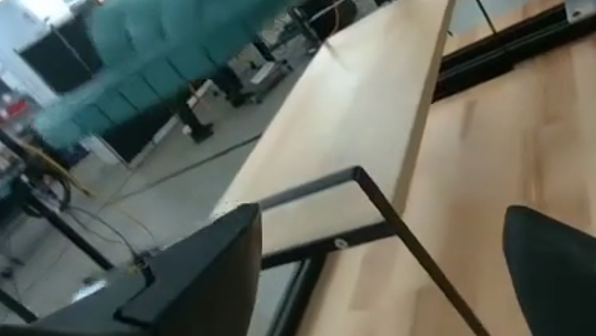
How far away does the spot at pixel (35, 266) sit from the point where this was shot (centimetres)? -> The spot at pixel (35, 266) sits about 321.2 centimetres away.
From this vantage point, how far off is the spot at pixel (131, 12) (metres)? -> Approximately 0.294 metres.
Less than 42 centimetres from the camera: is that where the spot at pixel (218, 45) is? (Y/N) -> Y
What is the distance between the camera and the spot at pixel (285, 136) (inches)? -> The spot at pixel (285, 136) sits about 18.5 inches away.
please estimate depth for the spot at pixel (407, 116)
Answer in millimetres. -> 335 millimetres or so.
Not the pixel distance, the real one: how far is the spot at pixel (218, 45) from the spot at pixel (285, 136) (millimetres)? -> Straight line: 199 millimetres.
